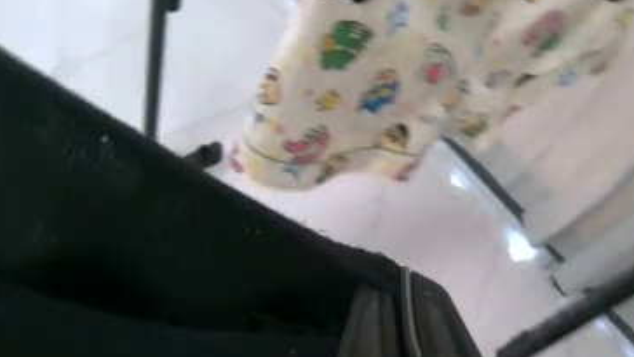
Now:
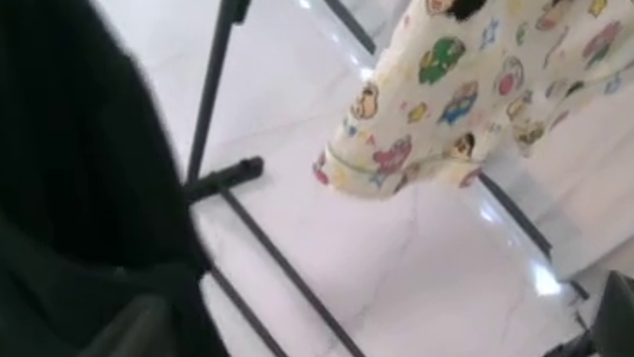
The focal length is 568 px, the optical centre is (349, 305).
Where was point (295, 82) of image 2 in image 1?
[251, 57]
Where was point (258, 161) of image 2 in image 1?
[217, 146]
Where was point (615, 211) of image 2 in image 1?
[586, 172]
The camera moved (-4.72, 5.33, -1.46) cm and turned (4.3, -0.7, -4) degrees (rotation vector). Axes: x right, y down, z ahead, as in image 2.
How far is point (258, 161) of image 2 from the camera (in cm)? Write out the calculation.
In image 1: (217, 146)
Lens distortion: small
Corrected for the turn = (217, 146) rotated by (-4.3, 0.7, 4) degrees = (236, 183)
Parallax in x = 236 − 258 = -22 px
Pixels from centre = 236 − 349 = -113 px
Depth = (focal length × move right − pixels from centre × move ahead) ÷ parallax = (568 × (-4.72) − (-113) × (-1.46)) ÷ (-22) = (-2680.96 − 164.98) ÷ (-22) = -2845.94 ÷ (-22) = 129.4 cm
